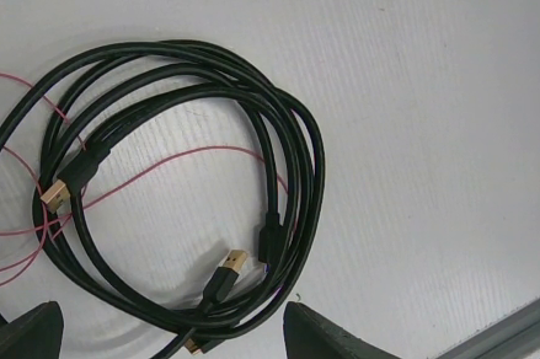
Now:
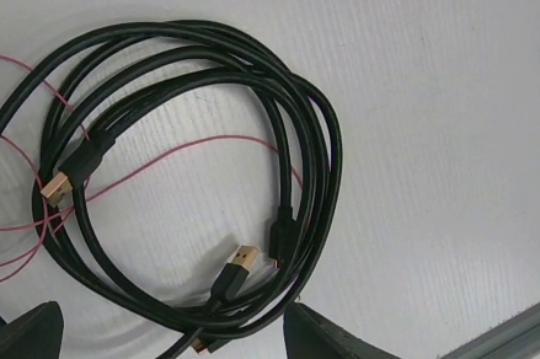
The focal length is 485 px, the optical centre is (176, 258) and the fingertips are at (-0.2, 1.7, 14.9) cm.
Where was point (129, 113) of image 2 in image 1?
[123, 126]
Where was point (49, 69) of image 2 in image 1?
[49, 85]
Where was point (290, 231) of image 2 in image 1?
[278, 236]
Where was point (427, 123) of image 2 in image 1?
[406, 134]
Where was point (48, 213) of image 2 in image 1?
[48, 218]
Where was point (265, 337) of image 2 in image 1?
[256, 338]
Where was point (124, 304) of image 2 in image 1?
[121, 306]
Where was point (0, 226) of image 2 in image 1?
[3, 231]
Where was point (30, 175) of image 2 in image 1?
[30, 183]
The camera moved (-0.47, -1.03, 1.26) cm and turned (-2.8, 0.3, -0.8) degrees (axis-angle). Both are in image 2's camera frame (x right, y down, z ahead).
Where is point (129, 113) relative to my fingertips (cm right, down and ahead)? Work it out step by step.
In image 1: (123, 126)
Lens distortion: small
Without the rotation = (123, 126) rotated by (2.8, -0.3, 0.8) degrees = (122, 99)
Shift in y = 99 − 113 = -14 px
Pixels from centre = 99 − 258 = -159 px
Depth = (focal length × move down − pixels from centre × move ahead) / shift = (485 × (-1.03) − (-159) × 1.26) / (-14) = (-499.55 − (-200.34)) / (-14) = -299.21 / (-14) = 21.4 cm
Right of the camera = (x − centre x) × depth / focal length = (129 − 176) × 21.4 / 485 = -2.1 cm
Down from the camera = (y − centre y) × depth / focal length = (113 − 258) × 21.4 / 485 = -6.4 cm
Offset = (right, down, depth) − fingertips = (-2.1, -6.4, 21.4) − (-0.2, 1.7, 14.9) = (-1.9, -8.1, 6.5) cm
Would closing now pinch that exact spot? no
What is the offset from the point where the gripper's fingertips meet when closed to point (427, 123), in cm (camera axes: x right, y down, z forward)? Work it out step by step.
In image 1: (406, 134)
Lens distortion: small
Without the rotation = (406, 134) rotated by (2.8, -0.3, 0.8) degrees = (408, 112)
Shift in x = 408 − 427 = -19 px
Pixels from centre = 408 − 176 = 232 px
Depth = (focal length × move right − pixels from centre × move ahead) / shift = (485 × (-0.47) − 232 × 1.26) / (-19) = (-227.95 − 292.32) / (-19) = -520.27 / (-19) = 27.4 cm
Right of the camera ≈ 14.4 cm
Down from the camera ≈ -7.7 cm
Offset = (right, down, depth) − fingertips = (14.4, -7.7, 27.4) − (-0.2, 1.7, 14.9) = (14.6, -9.4, 12.5) cm
Would closing now pinch that exact spot? no
